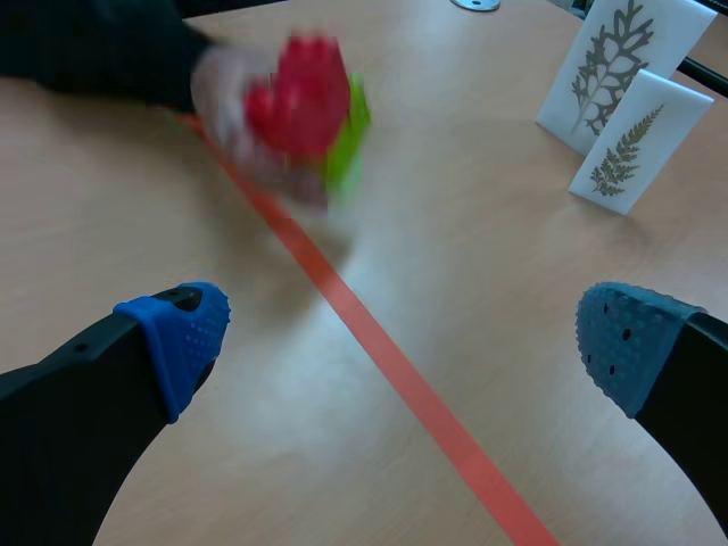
How far does the camera sit from the point at (418, 356)? [cm] Format: JSON
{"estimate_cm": 29.2}
I want to know how far the point at (555, 247) is from the camera. [cm] Format: JSON
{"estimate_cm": 36.9}
Give the depth of the point at (491, 403) relative to the camera. [cm] Format: JSON
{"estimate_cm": 27.8}
How much distance separates the camera from the point at (625, 490)? [cm] Format: JSON
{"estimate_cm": 25.5}
If you stretched a string from the point at (471, 230) straight to the point at (418, 356), how long would it be? [cm] Format: JSON
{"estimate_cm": 13.0}
Length of the straight line joining the point at (85, 166) and the point at (491, 403)? [cm] Format: JSON
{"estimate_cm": 36.1}
Calculate the distance from the point at (625, 490) to the point at (555, 247). [cm] Format: JSON
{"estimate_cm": 18.8}
Tell me how far into the scene the point at (407, 165) sits, measured from the camera. [cm] Format: JSON
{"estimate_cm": 40.9}
